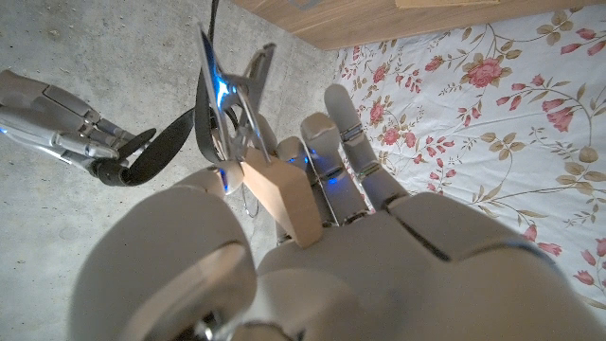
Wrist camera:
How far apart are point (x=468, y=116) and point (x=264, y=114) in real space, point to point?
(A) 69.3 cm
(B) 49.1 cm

A

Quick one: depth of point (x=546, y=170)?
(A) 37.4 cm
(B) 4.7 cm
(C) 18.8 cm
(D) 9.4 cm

A

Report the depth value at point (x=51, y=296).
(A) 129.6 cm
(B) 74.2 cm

B

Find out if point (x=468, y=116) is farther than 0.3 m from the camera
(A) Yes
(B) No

A

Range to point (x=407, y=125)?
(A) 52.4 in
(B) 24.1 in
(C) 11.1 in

B

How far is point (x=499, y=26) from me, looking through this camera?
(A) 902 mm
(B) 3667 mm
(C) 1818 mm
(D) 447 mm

D

